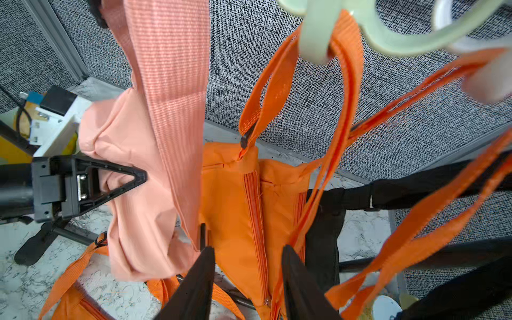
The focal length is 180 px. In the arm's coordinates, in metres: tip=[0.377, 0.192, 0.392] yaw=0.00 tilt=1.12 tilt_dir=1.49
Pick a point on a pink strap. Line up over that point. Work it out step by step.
Pink strap: at (171, 97)
Going straight down, the gripper lands at: (221, 290)
Offset right in the image ~ -0.052 m
Offset up in the image ~ 0.066 m
Image right, in the arm's axes = (cos(yaw), sin(yaw)) = (cos(0.00), sin(0.00)) = (1.000, 0.000)
Image up, in the arm's axes = (-sin(yaw), cos(yaw)) = (0.000, 1.000)
Move = offset right * image right + offset up * image up = -0.052 * (1.000, 0.000) + 0.066 * (0.000, 1.000) = (-0.052, 0.066) m
New position = tip + move = (0.377, 0.192) + (-0.052, 0.066) = (0.325, 0.258) m
Length of the move = sqrt((-0.052)**2 + 0.066**2) = 0.084 m
Already lined up (within 0.02 m)? 0.084 >= 0.02, so no
